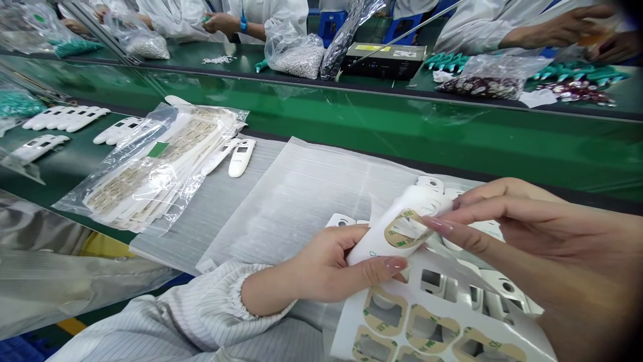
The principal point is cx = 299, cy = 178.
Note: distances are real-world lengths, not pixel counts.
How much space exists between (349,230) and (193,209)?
0.980 ft

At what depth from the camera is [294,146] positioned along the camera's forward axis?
351 millimetres

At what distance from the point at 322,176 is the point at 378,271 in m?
0.221

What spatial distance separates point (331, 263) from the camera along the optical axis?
0.440ft

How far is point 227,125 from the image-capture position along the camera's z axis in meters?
0.391

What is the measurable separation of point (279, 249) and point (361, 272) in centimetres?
16.2

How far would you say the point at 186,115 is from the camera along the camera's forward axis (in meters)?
0.412

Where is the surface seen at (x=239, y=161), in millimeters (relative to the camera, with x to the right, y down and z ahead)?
(-133, -51, 345)

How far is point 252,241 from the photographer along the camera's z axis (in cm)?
26.1

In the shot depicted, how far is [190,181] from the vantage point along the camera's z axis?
0.324 meters

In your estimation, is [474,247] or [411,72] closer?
[474,247]

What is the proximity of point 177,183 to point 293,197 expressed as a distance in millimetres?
246

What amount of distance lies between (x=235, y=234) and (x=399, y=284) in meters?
0.236

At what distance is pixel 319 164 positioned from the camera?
0.328 m

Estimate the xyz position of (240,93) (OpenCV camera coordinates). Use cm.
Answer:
(-44.0, -83.9, 116.3)

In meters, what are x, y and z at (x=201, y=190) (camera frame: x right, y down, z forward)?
(-0.206, 0.033, 0.325)

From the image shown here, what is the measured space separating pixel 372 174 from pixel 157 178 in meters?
0.442

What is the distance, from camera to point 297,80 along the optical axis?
53.7 cm

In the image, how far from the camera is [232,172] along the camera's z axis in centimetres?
33.9
